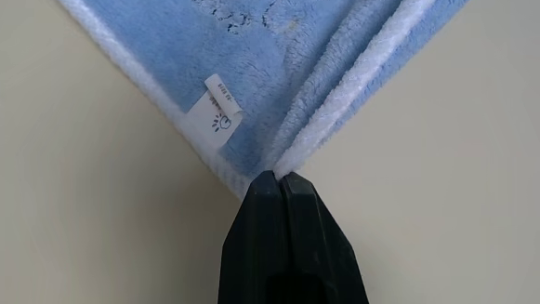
- Give an estimate of the distance between the towel near x=257, y=28 and the printed white tag near x=208, y=118. Give it in centimeters.
- 4.3cm
- Set the gripper width for the printed white tag near x=208, y=118: how wide is it? Give it in centimeters.
- 2.1cm
- Let me know the depth of the printed white tag near x=208, y=118. Give it in centimeters.
- 15.4cm
